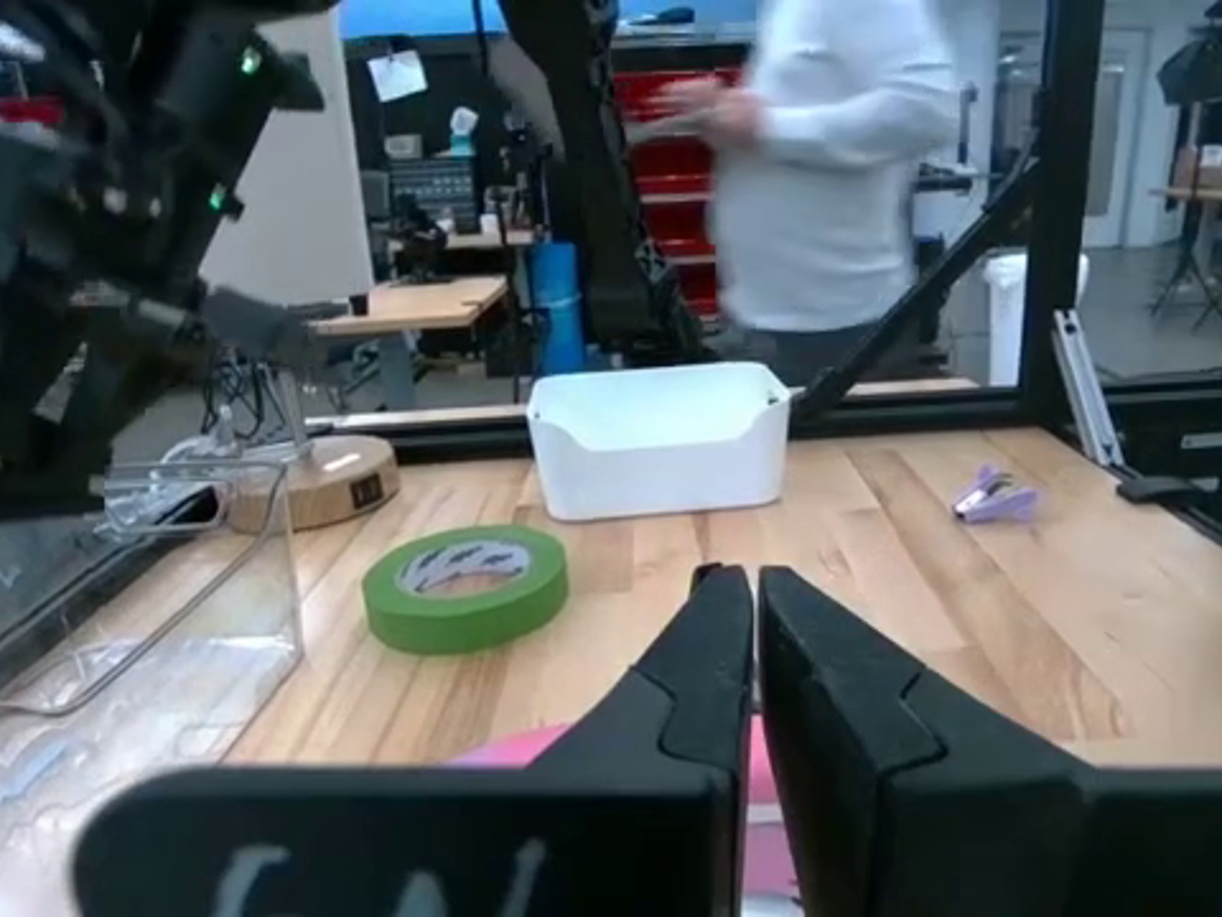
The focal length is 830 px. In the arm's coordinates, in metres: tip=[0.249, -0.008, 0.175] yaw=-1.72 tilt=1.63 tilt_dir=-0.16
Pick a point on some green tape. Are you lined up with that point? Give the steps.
Green tape: at (434, 625)
Going straight down, the gripper lands: below the picture
Offset right in the picture ≈ -0.151 m
Offset up in the picture ≈ 0.306 m
Picture right, in the arm's axes = (cos(yaw), sin(yaw)) = (cos(-1.72), sin(-1.72)) = (-0.149, -0.989)
Picture up, in the arm's axes = (-sin(yaw), cos(yaw)) = (0.989, -0.149)
Move = offset right × picture right + offset up × picture up = -0.151 × (-0.149, -0.989) + 0.306 × (0.989, -0.149) = (0.325, 0.104) m
Goal = tip + move = (0.249, -0.008) + (0.325, 0.104) = (0.574, 0.096) m
Distance to move = √(0.325² + 0.104²) = 0.341 m
Lined up (within 0.02 m)? 0.341 ≥ 0.02, so no
